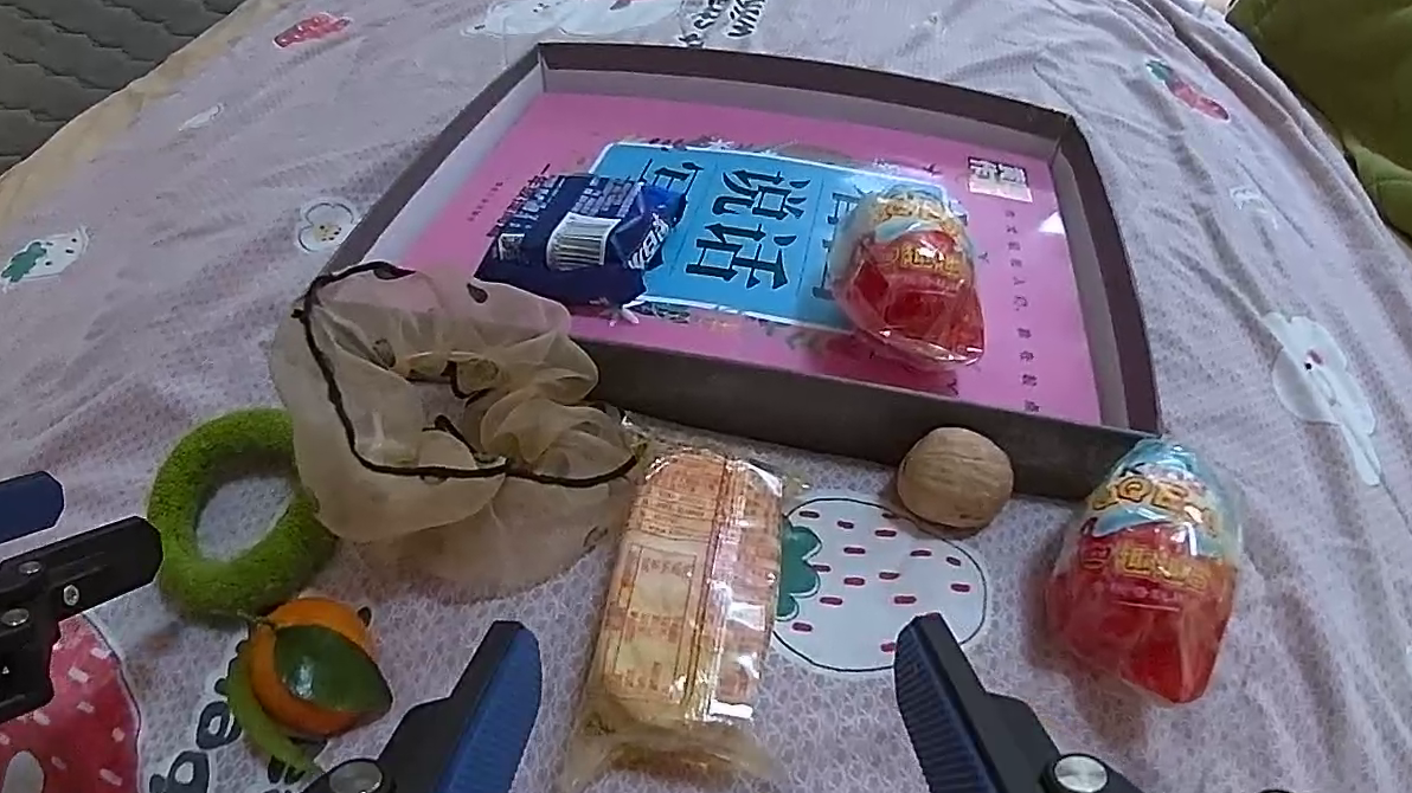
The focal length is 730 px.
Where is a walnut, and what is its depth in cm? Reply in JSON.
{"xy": [954, 475], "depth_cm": 19.7}
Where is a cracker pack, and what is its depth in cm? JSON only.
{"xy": [687, 612], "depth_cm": 15.9}
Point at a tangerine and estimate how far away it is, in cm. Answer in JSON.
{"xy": [309, 677], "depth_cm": 15.4}
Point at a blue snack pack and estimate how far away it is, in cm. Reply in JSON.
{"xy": [576, 240], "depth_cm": 25.0}
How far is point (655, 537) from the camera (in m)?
0.172
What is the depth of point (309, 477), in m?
0.159
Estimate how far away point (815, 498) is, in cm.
21.6
